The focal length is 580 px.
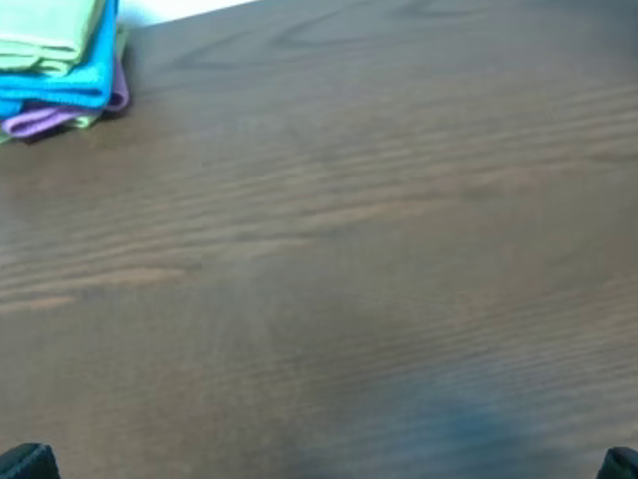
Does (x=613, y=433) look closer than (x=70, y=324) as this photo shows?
Yes

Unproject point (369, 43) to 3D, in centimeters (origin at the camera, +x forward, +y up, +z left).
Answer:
(47.8, 15.8, -4.0)

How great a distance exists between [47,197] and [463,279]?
27.9cm

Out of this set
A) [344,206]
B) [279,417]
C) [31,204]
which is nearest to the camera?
[279,417]

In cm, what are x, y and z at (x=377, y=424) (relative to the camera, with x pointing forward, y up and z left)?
(23.8, -7.7, -2.5)

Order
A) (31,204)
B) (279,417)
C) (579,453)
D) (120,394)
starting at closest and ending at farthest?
(579,453)
(279,417)
(120,394)
(31,204)

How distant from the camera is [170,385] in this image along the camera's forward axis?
10.54 inches

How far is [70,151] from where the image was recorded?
430mm

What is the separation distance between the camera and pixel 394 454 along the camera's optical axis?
0.228 m

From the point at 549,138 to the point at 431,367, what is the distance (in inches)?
7.15

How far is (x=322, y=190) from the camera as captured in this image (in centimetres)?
35.3

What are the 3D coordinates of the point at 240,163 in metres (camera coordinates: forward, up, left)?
(0.385, 0.049, 0.052)

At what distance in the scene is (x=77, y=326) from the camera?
0.996 feet

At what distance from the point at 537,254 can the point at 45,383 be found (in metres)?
0.252

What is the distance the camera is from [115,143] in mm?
427

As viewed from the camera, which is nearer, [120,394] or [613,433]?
[613,433]

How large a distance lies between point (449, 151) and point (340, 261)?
0.361ft

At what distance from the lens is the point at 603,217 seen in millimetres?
304

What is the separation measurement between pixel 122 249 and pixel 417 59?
0.261 metres

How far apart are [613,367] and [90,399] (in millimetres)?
235

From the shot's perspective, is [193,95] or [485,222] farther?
[193,95]

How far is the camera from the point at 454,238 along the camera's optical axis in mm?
309

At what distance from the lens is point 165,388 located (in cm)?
26.7
